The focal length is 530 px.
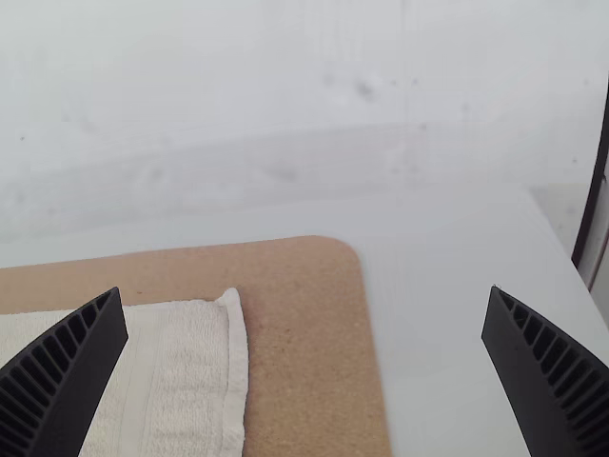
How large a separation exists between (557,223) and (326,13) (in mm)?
556

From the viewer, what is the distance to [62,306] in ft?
1.337

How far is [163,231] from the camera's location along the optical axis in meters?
0.478

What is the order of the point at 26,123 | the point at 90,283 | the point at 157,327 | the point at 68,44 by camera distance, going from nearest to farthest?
the point at 157,327, the point at 90,283, the point at 68,44, the point at 26,123

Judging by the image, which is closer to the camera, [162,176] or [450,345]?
[450,345]

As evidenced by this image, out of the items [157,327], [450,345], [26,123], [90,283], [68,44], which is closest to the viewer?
[450,345]

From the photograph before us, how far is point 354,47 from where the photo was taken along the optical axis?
25.31 inches

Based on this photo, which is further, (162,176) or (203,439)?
(162,176)

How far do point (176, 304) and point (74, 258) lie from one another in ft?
0.469

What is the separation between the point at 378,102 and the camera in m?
0.696

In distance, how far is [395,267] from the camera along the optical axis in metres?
0.410

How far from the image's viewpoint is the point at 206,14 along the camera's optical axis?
0.606 metres

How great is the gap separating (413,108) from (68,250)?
489 millimetres

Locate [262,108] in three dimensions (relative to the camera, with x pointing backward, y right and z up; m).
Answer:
(-0.697, -0.067, 0.181)

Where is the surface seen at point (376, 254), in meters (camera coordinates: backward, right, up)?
(-0.424, 0.053, -0.012)

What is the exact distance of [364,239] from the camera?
0.440m

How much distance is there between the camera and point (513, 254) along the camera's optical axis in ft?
1.330

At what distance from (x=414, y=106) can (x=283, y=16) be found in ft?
0.729

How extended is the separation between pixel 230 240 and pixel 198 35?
32.5cm

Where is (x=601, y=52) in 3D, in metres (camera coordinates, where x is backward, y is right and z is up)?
(-0.636, 0.448, 0.290)

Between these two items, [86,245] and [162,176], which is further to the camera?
[162,176]

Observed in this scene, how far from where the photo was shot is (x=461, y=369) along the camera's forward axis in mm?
327

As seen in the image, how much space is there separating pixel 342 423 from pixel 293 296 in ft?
0.385
